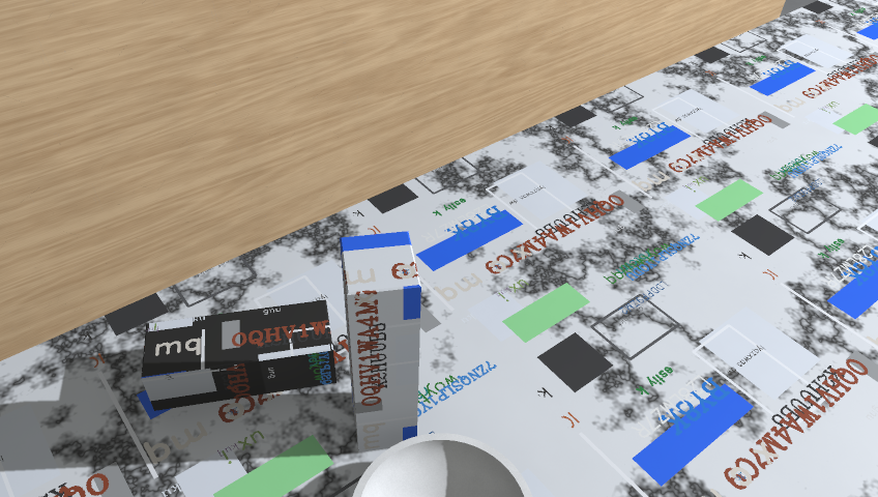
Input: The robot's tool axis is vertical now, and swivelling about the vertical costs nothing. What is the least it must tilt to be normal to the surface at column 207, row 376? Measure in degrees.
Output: 90
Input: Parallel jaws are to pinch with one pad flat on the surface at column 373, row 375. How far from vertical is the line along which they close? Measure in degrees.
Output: 90
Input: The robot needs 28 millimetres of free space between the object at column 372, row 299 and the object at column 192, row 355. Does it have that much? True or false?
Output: false
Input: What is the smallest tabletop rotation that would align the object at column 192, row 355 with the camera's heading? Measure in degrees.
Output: 76
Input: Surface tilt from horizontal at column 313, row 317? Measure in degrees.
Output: 0
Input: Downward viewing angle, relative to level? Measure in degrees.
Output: 43
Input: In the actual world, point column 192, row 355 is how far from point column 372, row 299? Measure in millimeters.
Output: 147
